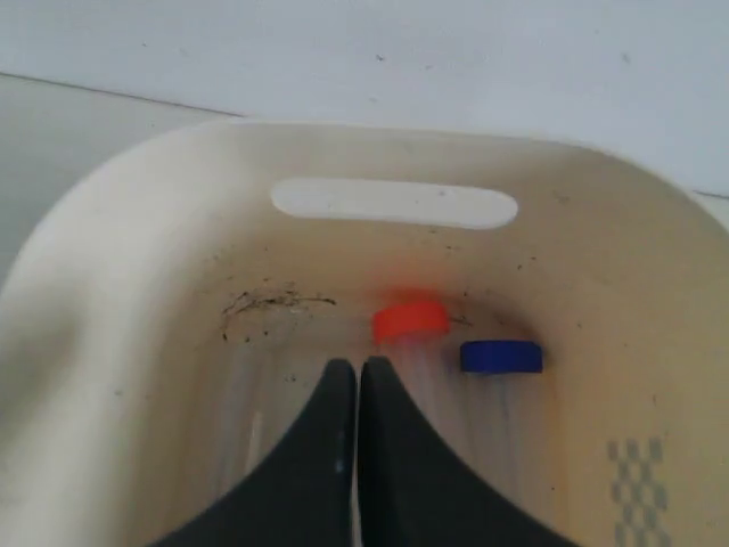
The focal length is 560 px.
pixel x=267, y=492 observed depth:
70 millimeters
range to pixel x=314, y=452:
80 millimeters
pixel x=694, y=26 camera distance:
313 millimeters
pixel x=498, y=22 distance to camera:
319 millimeters
viewer distance to pixel x=272, y=426:
252 millimeters
pixel x=534, y=163 range from camera:
151 millimeters
camera-to-pixel x=291, y=352 distance:
264 millimeters
